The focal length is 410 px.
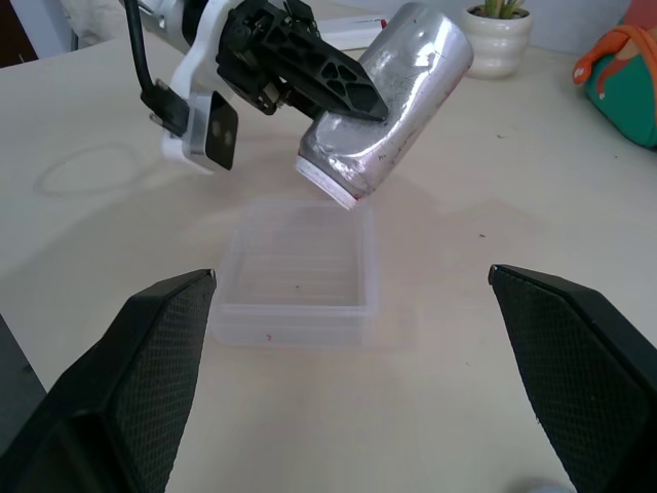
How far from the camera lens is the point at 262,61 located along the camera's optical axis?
22.7 centimetres

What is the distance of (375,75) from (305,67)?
40 millimetres

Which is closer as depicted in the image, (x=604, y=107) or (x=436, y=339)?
(x=436, y=339)

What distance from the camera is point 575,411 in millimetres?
69

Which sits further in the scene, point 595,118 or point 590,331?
point 595,118

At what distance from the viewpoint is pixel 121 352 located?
0.204ft

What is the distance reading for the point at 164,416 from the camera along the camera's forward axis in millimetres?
70

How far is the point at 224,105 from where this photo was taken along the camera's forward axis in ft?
0.816

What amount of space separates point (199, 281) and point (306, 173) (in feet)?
0.508

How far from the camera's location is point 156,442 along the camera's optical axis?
6.7 cm

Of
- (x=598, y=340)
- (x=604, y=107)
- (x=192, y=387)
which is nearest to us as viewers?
(x=598, y=340)

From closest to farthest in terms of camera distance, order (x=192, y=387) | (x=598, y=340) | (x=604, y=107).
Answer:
(x=598, y=340) < (x=192, y=387) < (x=604, y=107)

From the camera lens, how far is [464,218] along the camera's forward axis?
0.343 metres

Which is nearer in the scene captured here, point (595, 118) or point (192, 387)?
point (192, 387)

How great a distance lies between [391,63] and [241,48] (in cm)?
8.2

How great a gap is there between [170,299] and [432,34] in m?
0.212

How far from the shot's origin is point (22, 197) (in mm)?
380

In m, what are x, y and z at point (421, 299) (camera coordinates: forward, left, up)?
(0.278, -0.070, -0.036)

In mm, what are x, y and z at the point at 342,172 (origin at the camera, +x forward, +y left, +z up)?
(227, -13, 42)

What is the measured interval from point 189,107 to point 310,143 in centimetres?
7.3

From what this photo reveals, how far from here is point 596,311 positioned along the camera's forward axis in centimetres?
6.9

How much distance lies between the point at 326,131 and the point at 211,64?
0.253 feet

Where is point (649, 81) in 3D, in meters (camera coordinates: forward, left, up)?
(0.413, -0.340, 0.170)
